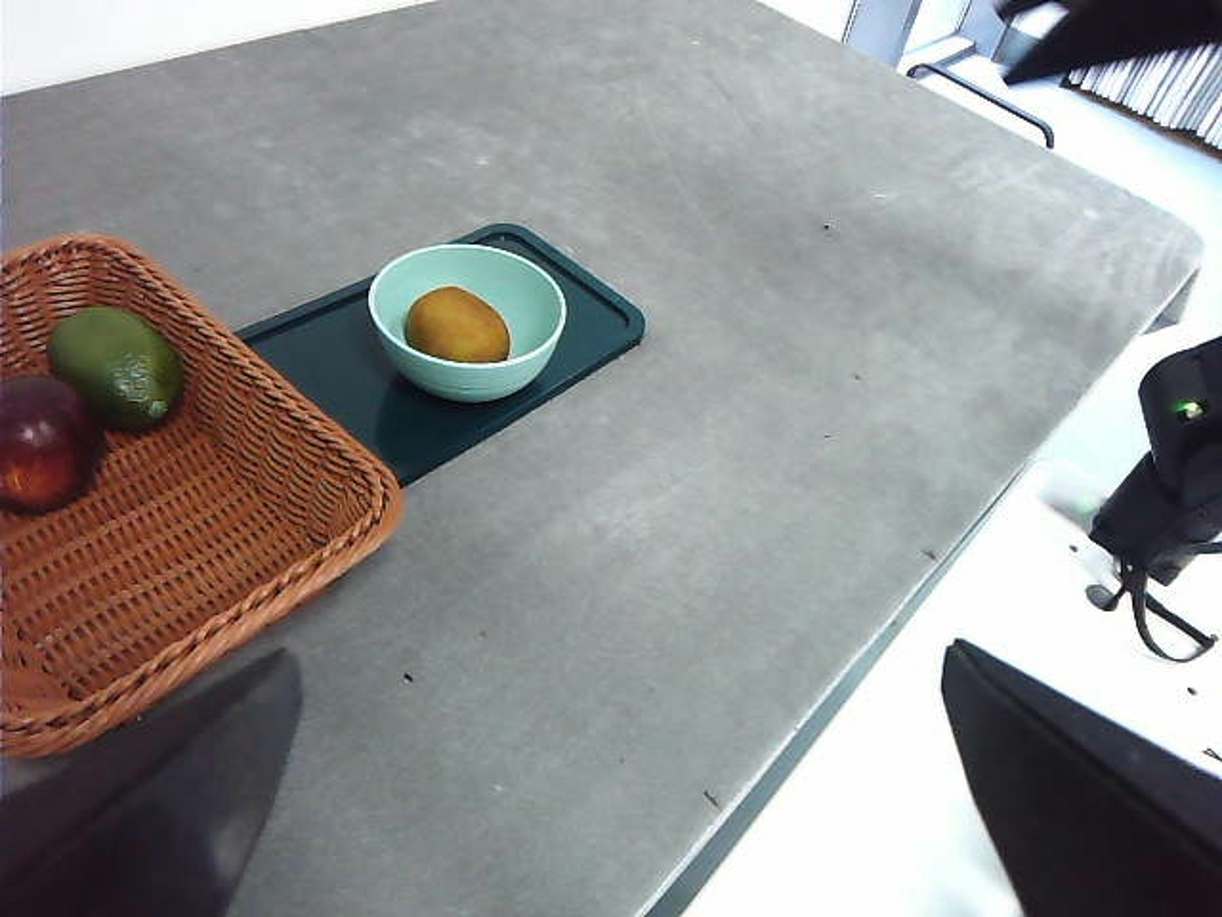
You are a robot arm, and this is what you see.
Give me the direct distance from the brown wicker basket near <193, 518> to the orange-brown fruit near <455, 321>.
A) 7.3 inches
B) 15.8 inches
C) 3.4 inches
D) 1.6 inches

A)

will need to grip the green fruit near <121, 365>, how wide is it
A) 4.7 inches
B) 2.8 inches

B)

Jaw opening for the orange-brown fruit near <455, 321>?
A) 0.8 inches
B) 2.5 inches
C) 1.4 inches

B)

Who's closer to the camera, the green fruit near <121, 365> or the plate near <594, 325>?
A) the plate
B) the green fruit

B)

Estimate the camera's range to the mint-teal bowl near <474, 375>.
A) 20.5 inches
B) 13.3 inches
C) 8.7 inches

A)

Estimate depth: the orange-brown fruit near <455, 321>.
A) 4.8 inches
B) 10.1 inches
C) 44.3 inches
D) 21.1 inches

D)

